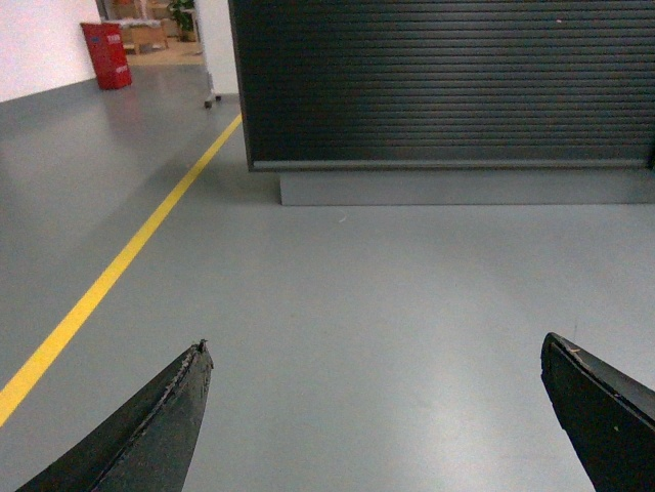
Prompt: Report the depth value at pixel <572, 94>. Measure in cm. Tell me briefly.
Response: 125.1 cm.

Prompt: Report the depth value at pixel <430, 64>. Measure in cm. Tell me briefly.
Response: 120.5 cm.

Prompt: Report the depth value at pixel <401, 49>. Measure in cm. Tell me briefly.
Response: 118.6 cm.

